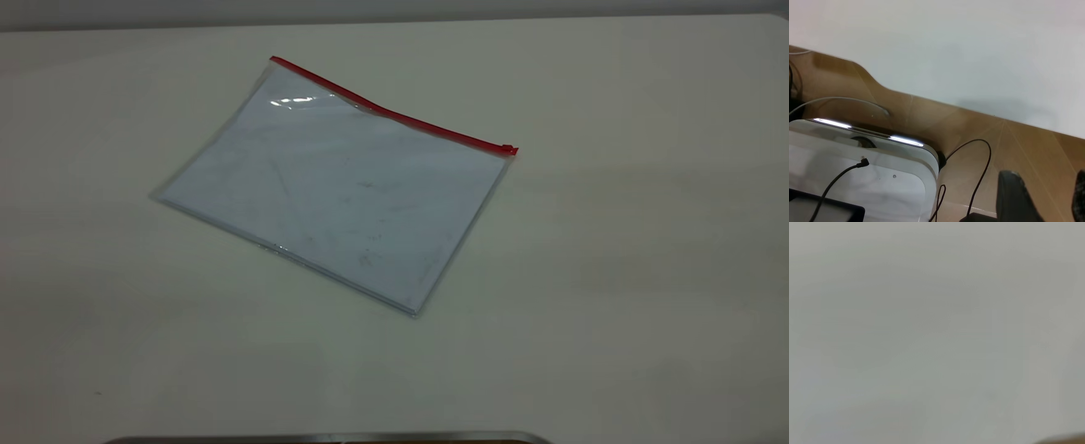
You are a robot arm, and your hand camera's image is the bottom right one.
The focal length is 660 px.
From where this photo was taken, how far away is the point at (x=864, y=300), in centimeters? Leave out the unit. 49.0
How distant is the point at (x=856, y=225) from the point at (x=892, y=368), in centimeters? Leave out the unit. 11.5
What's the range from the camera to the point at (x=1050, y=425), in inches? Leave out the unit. 18.5
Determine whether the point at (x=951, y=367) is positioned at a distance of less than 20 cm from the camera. No
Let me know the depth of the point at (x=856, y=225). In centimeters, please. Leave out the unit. 50.8
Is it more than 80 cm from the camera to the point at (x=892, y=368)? No
